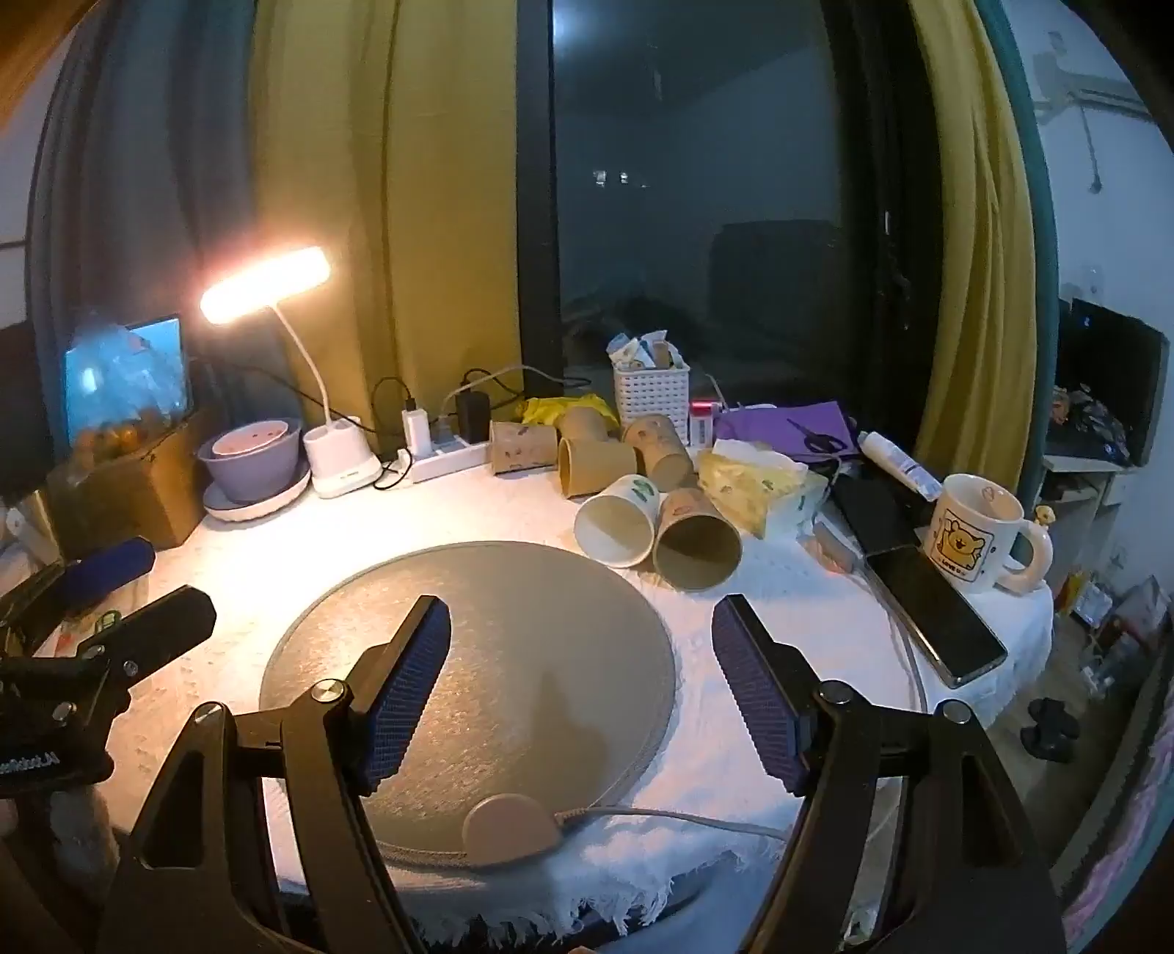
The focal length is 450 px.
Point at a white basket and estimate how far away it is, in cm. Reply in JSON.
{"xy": [642, 392], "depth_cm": 60.8}
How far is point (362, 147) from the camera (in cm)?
44.1
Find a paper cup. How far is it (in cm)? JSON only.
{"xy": [617, 521], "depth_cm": 41.6}
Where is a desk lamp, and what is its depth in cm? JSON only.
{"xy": [344, 465], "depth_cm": 57.8}
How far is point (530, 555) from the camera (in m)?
0.43
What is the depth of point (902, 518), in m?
0.39
